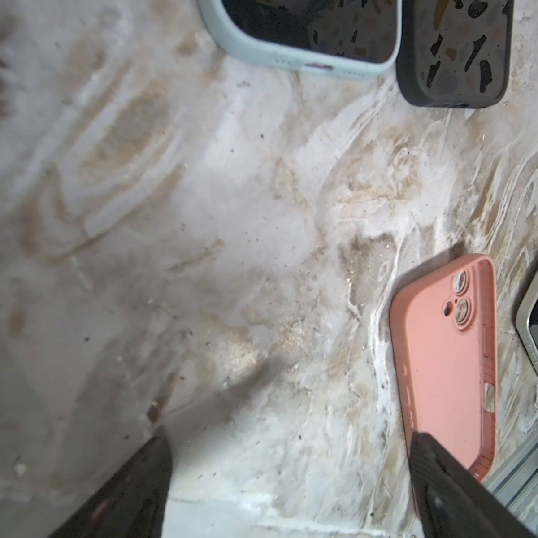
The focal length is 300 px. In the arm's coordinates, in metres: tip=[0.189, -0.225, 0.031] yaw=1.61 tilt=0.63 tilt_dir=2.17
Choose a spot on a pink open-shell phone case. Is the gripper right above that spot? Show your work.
Pink open-shell phone case: pixel (442, 331)
Where the gripper would land: (254, 418)
Offset right in the image ≈ 0.111 m
Offset up in the image ≈ 0.015 m
Image right, in the arm's axes = (cos(yaw), sin(yaw)) = (cos(1.61), sin(1.61)) = (-0.039, 0.999)
Image up, in the arm's axes = (-sin(yaw), cos(yaw)) = (-0.999, -0.039)
Move = offset right * image right + offset up * image up = 0.111 * (-0.039, 0.999) + 0.015 * (-0.999, -0.039) = (-0.019, 0.110) m
Target = tip + move = (0.189, -0.225) + (-0.019, 0.110) = (0.170, -0.115) m
Length of the move = sqrt((-0.019)^2 + 0.110^2) = 0.112 m
Lined up (within 0.02 m)? 0.112 >= 0.02, so no
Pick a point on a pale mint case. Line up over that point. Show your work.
Pale mint case: pixel (356, 28)
Where the gripper would land: (254, 418)
Offset right in the image ≈ 0.033 m
Offset up in the image ≈ 0.129 m
Image right, in the arm's axes = (cos(yaw), sin(yaw)) = (cos(1.61), sin(1.61)) = (-0.039, 0.999)
Image up, in the arm's axes = (-sin(yaw), cos(yaw)) = (-0.999, -0.039)
Move = offset right * image right + offset up * image up = 0.033 * (-0.039, 0.999) + 0.129 * (-0.999, -0.039) = (-0.130, 0.028) m
Target = tip + move = (0.189, -0.225) + (-0.130, 0.028) = (0.059, -0.197) m
Length of the move = sqrt((-0.130)^2 + 0.028^2) = 0.133 m
Lined up to begin with (within 0.02 m)? 0.133 >= 0.02, so no
